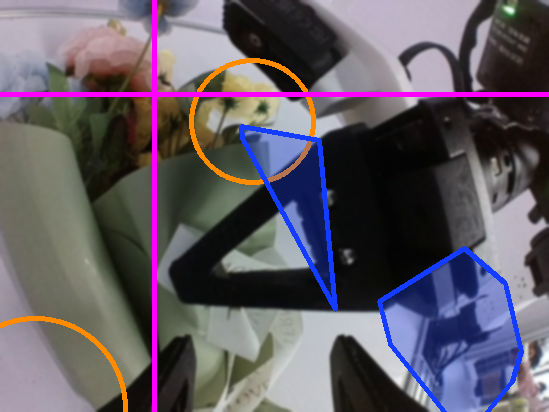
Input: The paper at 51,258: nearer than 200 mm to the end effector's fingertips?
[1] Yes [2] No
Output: [1]
